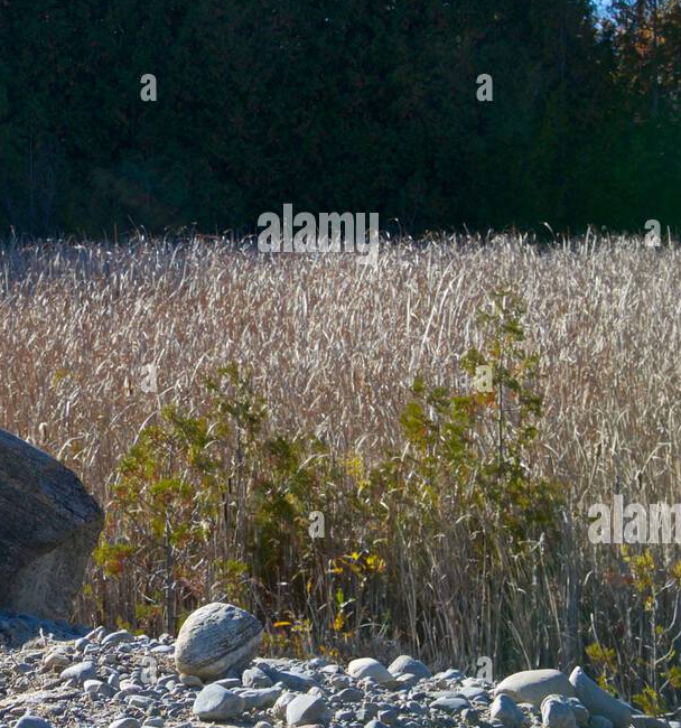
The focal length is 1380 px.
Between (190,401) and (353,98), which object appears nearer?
(190,401)

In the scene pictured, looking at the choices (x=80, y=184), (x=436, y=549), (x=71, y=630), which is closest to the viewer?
(x=71, y=630)

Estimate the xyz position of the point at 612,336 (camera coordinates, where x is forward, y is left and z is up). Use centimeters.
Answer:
(657, -129, 13)

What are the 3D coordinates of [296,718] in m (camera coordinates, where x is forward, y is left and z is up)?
(2.74, 0.09, -0.69)

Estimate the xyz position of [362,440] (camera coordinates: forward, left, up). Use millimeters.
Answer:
(5041, -79, -278)

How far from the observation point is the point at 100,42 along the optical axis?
14.2 meters

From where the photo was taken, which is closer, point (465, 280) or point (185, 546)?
point (185, 546)

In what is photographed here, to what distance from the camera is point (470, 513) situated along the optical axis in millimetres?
4373

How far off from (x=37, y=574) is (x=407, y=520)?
1.17 meters

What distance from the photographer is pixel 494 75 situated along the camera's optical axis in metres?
14.7

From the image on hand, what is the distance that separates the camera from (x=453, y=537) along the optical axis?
169 inches

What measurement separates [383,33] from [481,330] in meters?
8.37

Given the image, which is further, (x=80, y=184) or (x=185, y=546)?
(x=80, y=184)

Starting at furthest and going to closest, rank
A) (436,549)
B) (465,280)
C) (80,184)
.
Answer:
(80,184), (465,280), (436,549)

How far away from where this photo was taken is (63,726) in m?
2.75

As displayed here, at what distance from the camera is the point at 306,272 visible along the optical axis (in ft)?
30.6

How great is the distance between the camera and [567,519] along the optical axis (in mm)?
4339

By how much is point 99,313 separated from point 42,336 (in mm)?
817

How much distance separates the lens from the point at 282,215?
14388mm

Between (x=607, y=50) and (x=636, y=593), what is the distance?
42.0ft

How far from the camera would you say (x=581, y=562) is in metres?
4.22

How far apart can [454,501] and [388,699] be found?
1.48 meters

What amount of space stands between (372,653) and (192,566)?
0.75 meters
